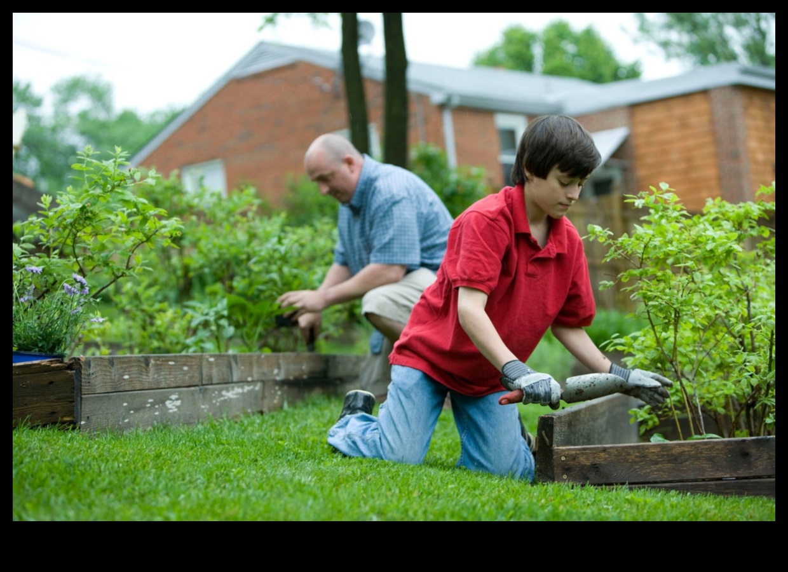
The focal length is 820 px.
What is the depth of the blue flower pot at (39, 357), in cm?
345.7
